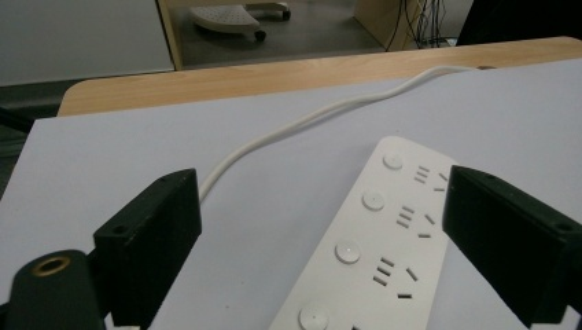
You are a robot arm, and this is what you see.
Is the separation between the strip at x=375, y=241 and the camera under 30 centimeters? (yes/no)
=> Yes.
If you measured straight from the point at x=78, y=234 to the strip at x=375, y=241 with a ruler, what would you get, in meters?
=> About 0.196 meters.
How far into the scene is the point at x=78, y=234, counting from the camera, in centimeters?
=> About 20.1 centimeters.
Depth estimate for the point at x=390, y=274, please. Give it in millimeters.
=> About 165 millimeters.
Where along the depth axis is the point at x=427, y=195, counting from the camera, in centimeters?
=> About 20.3 centimeters.
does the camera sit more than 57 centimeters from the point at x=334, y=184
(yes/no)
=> No.
